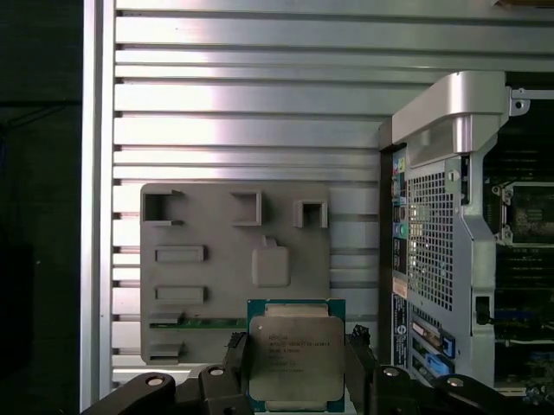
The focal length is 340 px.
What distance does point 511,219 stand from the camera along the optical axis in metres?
0.39

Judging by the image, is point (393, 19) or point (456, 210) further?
point (393, 19)

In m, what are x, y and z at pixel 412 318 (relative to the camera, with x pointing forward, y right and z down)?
(0.360, 0.144, 0.113)

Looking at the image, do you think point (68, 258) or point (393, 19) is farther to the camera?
point (68, 258)

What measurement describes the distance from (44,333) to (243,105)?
127.3 centimetres

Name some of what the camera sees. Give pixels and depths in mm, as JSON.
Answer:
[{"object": "green strip", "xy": [195, 324], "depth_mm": 378}, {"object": "cpu", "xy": [296, 356], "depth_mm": 153}, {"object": "grey fixture plate", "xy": [209, 225], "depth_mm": 396}]

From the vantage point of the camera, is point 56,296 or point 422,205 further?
point 56,296

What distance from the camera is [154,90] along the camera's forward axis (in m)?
0.40

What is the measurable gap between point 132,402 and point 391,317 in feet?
1.15

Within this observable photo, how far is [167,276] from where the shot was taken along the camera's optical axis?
0.39 metres

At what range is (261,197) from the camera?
0.40 m

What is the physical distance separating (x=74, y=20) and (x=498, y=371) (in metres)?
1.55

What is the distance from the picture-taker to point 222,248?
39.6cm

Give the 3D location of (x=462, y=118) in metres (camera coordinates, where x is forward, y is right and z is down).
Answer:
(0.244, 0.134, -0.067)

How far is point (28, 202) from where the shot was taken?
1.22 metres

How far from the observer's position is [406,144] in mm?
351

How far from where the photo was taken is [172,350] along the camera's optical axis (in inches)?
14.76

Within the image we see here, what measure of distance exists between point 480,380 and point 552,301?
235mm
